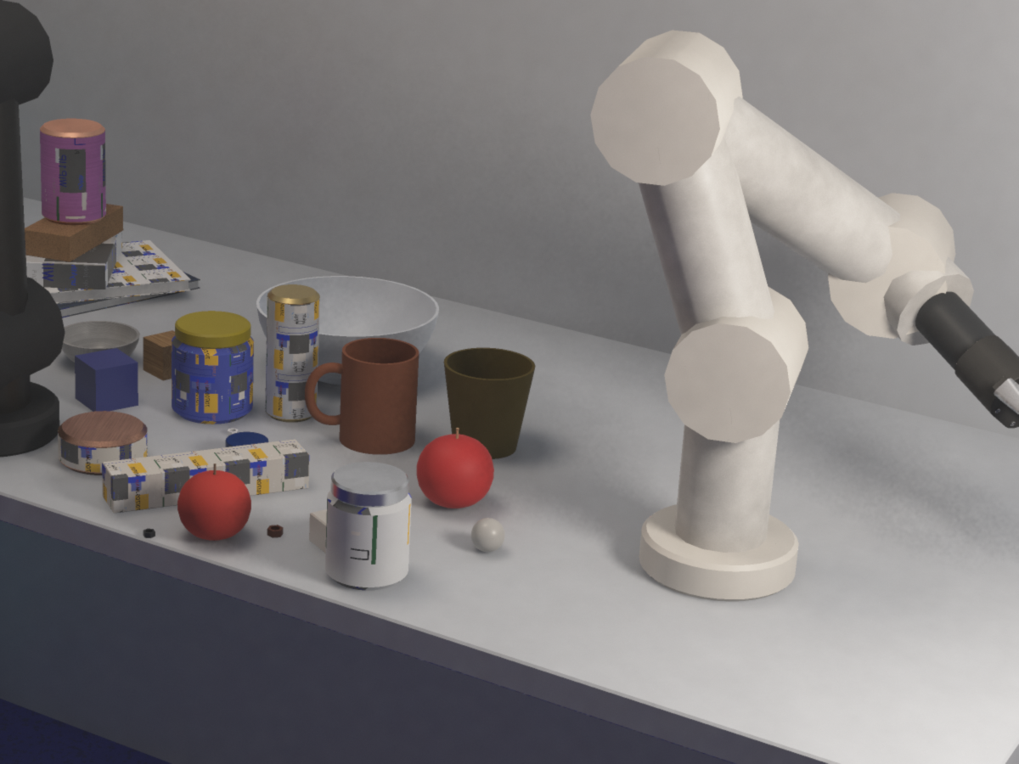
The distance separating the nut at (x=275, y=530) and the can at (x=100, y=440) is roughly 0.7 feet.
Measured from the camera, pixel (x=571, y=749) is 8.8 feet away.
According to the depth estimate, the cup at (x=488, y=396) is 6.8 feet from the camera.
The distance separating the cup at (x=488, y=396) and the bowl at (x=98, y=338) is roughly 1.6 feet.
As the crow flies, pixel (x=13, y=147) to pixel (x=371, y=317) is 1.7 feet.
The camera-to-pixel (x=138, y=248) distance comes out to 8.5 feet.
